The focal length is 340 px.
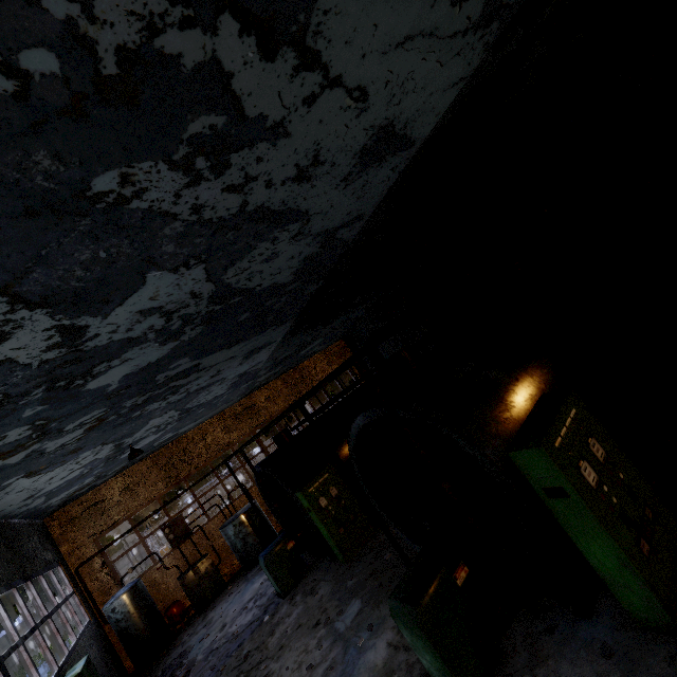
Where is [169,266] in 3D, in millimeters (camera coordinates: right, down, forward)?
(-2239, -962, 4492)

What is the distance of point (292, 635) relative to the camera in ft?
27.5

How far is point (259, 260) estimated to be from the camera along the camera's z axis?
5.97m

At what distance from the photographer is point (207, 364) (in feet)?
30.9

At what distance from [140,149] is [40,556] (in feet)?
48.5

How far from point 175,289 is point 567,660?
23.2 feet

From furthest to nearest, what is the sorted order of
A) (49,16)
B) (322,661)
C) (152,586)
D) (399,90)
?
(152,586)
(322,661)
(399,90)
(49,16)

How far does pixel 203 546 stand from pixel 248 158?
1769cm

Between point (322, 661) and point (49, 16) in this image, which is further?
point (322, 661)

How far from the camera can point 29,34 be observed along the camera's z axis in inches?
74.2

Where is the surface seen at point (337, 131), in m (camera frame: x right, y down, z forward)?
(-0.01, -2.60, 4.26)

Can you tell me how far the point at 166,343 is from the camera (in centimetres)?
653

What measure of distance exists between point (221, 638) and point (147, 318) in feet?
37.0

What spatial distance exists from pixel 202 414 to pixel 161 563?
6.42m

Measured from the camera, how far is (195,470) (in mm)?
17062

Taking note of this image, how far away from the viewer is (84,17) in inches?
77.3

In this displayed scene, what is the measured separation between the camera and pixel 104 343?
202 inches

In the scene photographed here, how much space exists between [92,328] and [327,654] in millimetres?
7700

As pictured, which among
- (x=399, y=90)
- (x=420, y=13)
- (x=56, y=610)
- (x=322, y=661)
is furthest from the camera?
(x=56, y=610)

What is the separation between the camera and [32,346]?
417cm

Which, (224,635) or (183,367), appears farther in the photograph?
(224,635)

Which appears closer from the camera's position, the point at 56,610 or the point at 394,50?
the point at 394,50

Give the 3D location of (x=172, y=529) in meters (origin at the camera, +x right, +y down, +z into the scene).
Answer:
(-7.47, 8.62, 15.28)
